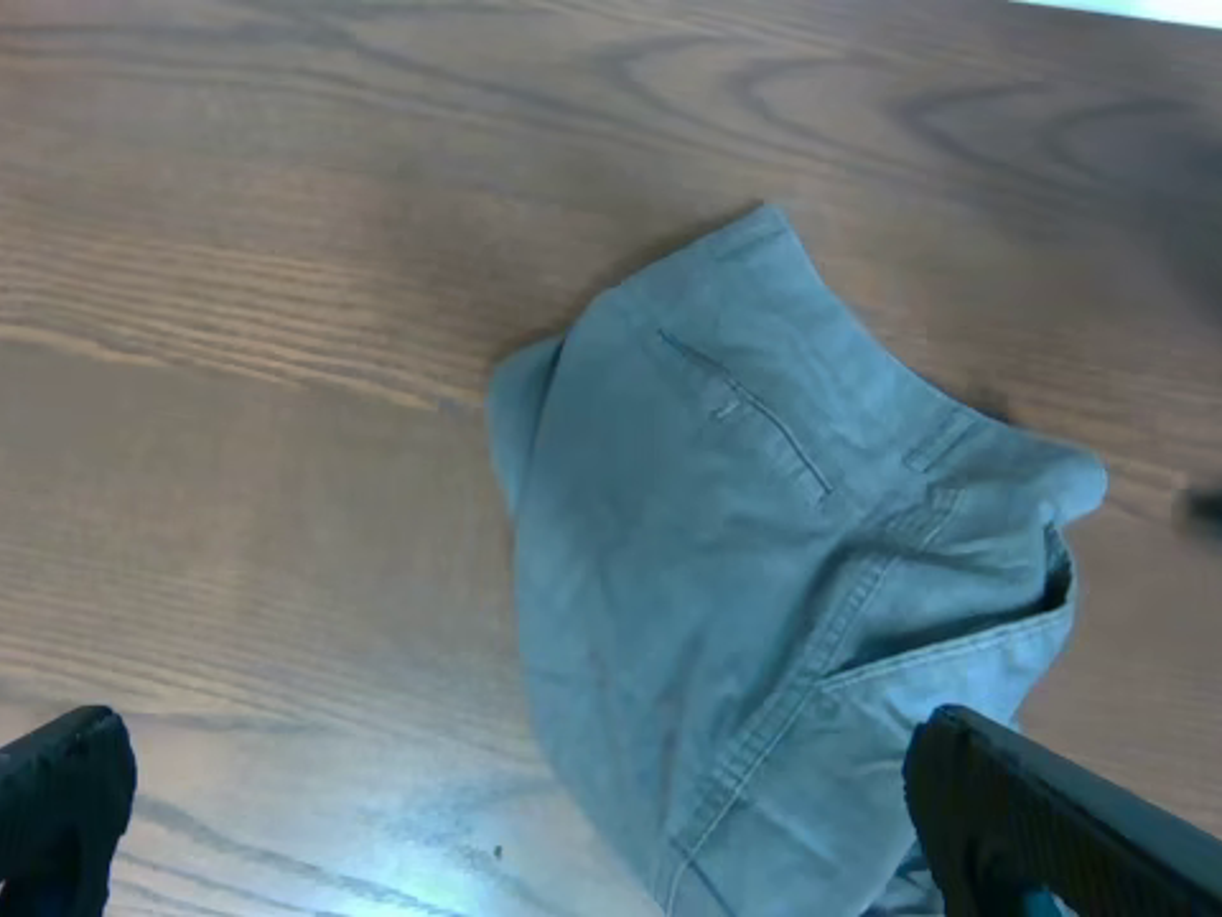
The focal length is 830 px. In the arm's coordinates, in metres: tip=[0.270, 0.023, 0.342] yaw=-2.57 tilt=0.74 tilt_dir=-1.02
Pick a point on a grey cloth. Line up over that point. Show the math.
Grey cloth: at (793, 574)
Spot straight below the gripper: (506, 713)
Offset right in the image ~ 0.149 m
Offset up in the image ~ 0.072 m
Image right, in the arm's axes = (cos(yaw), sin(yaw)) = (cos(-2.57), sin(-2.57)) = (-0.841, -0.541)
Image up, in the arm's axes = (-sin(yaw), cos(yaw)) = (0.541, -0.841)
Move = offset right * image right + offset up * image up = 0.149 * (-0.841, -0.541) + 0.072 * (0.541, -0.841) = (-0.086, -0.141) m
Goal = tip + move = (0.270, 0.023) + (-0.086, -0.141) = (0.184, -0.118) m
Length of the move = sqrt((-0.086)**2 + (-0.141)**2) = 0.165 m
Lined up before moving (within 0.02 m)? 0.165 >= 0.02, so no
